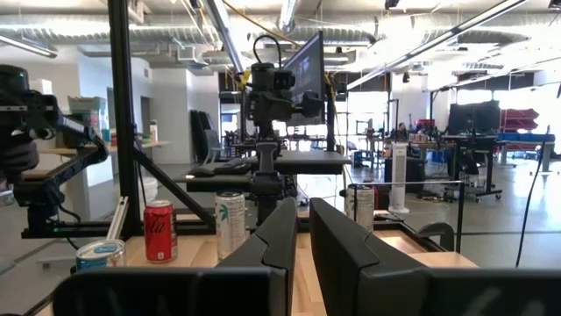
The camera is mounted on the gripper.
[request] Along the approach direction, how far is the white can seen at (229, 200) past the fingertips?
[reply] 37.6 cm.
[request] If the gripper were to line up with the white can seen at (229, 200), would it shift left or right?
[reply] Left.
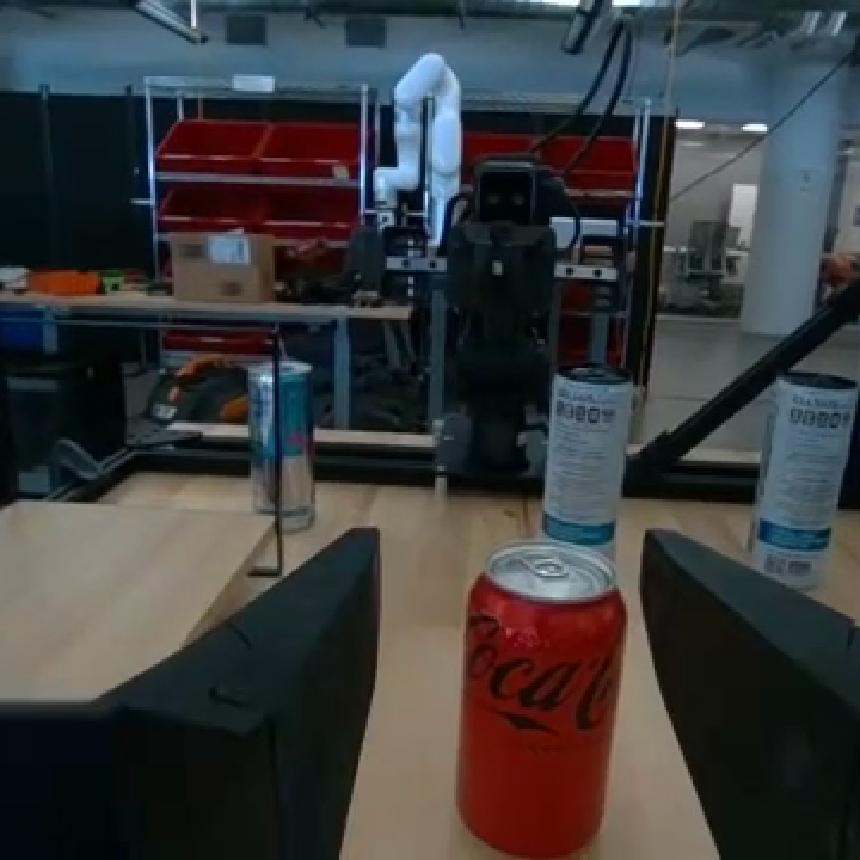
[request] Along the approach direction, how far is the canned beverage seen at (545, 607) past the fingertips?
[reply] 14.5 cm.
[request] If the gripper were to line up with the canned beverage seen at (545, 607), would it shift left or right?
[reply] Right.
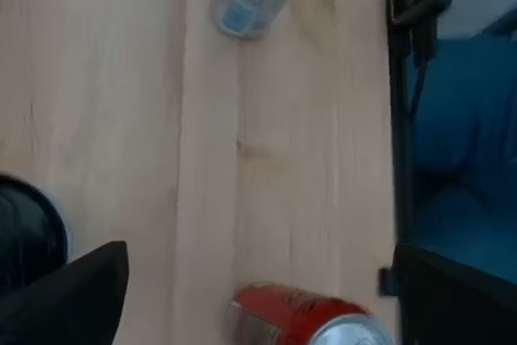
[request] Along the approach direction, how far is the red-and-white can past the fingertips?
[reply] 6.4 cm.
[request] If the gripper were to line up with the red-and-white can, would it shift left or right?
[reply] Right.
